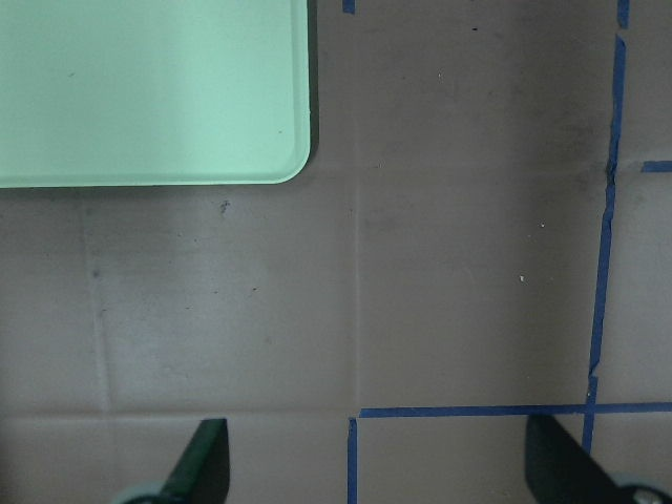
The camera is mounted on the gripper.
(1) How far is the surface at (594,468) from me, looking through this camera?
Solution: 11.4 cm
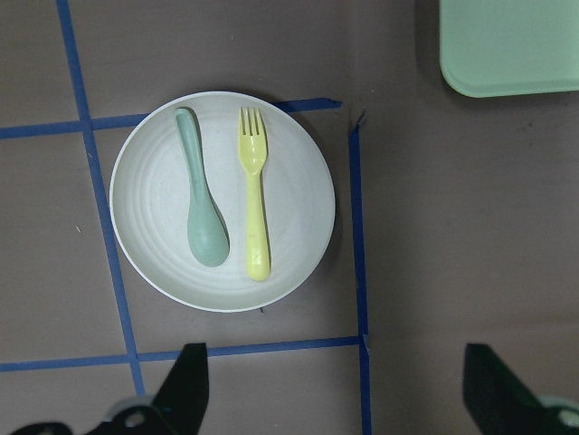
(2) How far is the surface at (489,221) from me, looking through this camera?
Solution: 39.3 cm
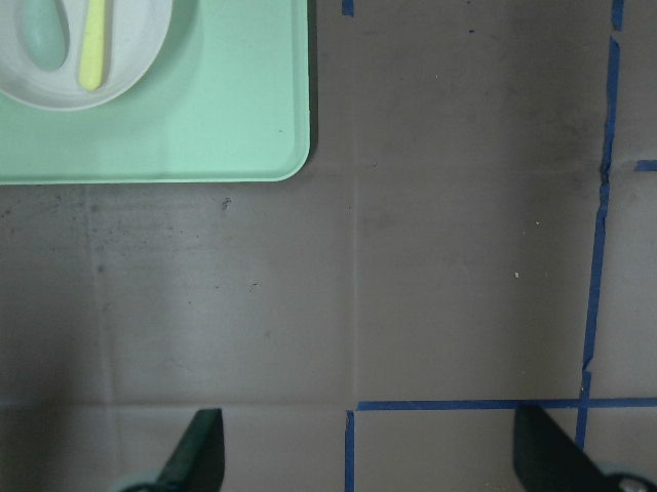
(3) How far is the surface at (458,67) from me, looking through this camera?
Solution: 42.3 cm
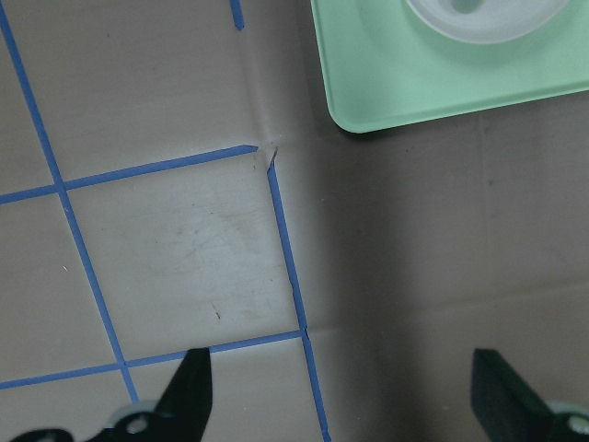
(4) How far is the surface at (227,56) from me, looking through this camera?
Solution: 45.0 cm
